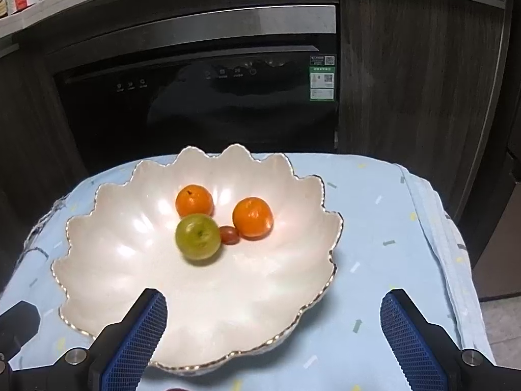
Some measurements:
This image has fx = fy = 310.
Tell me how far into the scene the green fruit seen at [196, 233] sits, measured from the camera.
=> 302 mm
Width of the green fruit seen at [196, 233] please.
=> 45 mm
Between the green fruit seen at [196, 233] and the scalloped white bowl seen at [239, 304], what's the distance?
=> 81 mm
